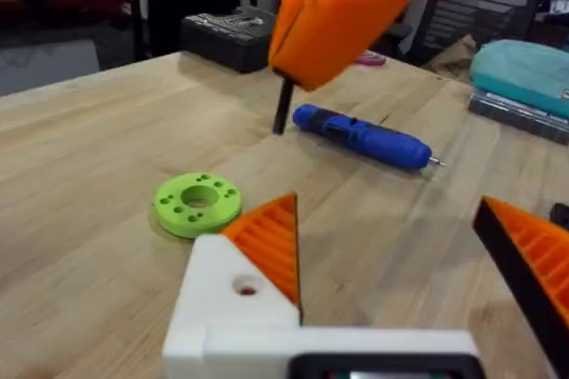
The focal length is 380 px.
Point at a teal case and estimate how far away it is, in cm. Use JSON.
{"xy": [529, 73], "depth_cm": 71.3}
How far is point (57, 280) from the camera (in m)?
0.318
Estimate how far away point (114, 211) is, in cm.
39.0
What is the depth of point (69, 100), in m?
0.546
